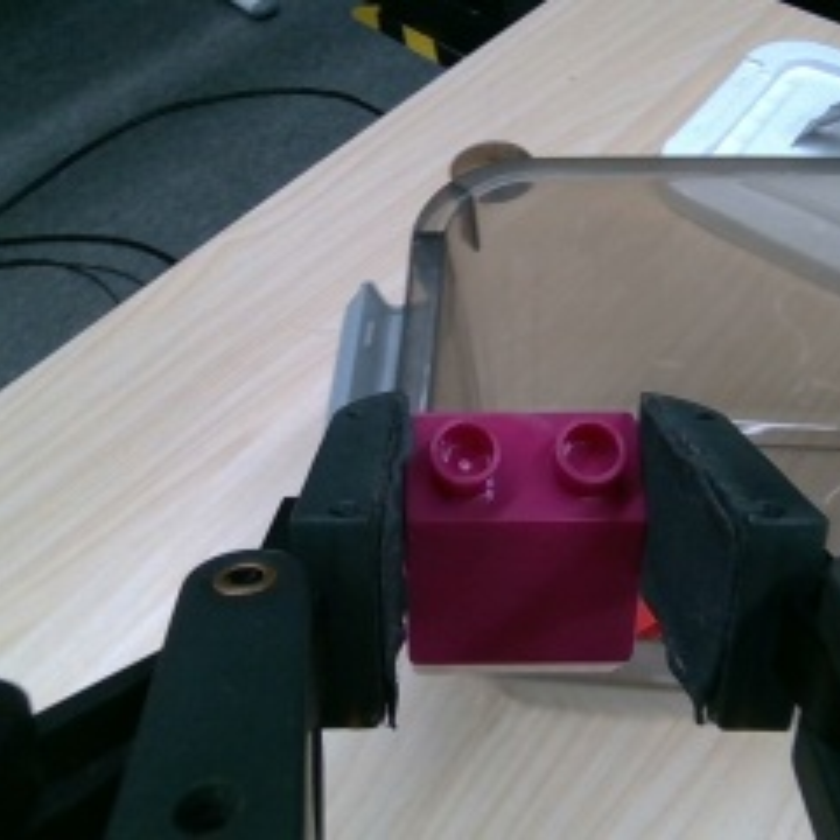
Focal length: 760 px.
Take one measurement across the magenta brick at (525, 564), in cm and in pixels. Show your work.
Real size: about 3.8 cm
Edge pixels: (525, 414), (525, 663)
Size in the image = 663 - 414 = 249 px
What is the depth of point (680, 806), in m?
0.260
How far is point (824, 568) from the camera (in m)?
0.076
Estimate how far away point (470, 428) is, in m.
0.107
